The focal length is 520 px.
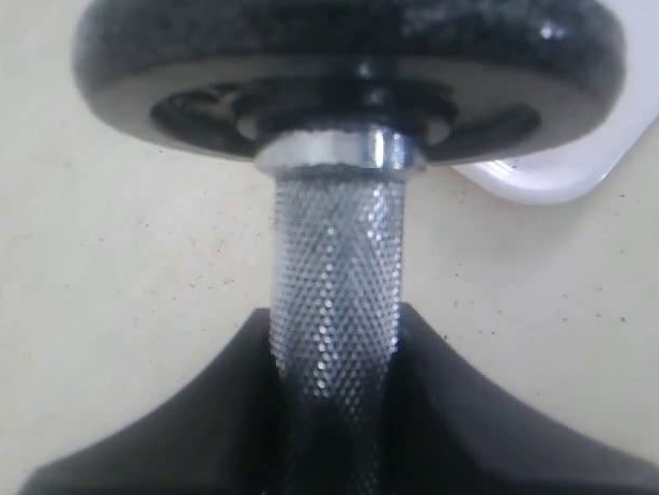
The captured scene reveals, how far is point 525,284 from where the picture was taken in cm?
17.0

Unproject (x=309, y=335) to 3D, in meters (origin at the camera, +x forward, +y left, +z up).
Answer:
(0.092, 0.003, -0.015)

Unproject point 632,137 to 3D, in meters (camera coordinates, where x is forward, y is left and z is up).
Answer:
(0.180, -0.103, 0.037)

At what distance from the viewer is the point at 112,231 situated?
207 millimetres

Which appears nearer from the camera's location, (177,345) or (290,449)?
(290,449)

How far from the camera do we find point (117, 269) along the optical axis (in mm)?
200

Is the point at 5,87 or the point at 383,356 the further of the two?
the point at 5,87

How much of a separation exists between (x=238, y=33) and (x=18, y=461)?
17.6 centimetres

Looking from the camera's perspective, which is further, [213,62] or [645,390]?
[645,390]

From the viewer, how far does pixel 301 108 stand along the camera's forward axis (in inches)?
3.20

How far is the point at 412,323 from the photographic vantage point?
4.21 inches

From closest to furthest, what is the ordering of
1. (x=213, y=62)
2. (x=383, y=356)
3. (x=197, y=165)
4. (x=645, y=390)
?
1. (x=213, y=62)
2. (x=383, y=356)
3. (x=645, y=390)
4. (x=197, y=165)

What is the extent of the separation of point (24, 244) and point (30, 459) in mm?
82

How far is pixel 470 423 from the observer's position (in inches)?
2.82

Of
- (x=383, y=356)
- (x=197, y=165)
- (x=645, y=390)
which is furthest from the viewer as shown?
(x=197, y=165)

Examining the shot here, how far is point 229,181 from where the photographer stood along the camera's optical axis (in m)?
0.207

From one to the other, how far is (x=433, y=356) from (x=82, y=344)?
144 millimetres

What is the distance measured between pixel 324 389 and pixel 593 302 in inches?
4.33

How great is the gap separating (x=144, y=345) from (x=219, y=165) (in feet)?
0.243

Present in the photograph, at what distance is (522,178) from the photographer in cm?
17.6

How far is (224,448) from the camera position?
65mm

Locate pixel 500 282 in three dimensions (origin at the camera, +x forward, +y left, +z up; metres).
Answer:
(0.172, -0.055, -0.011)

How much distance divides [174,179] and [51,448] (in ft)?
0.340
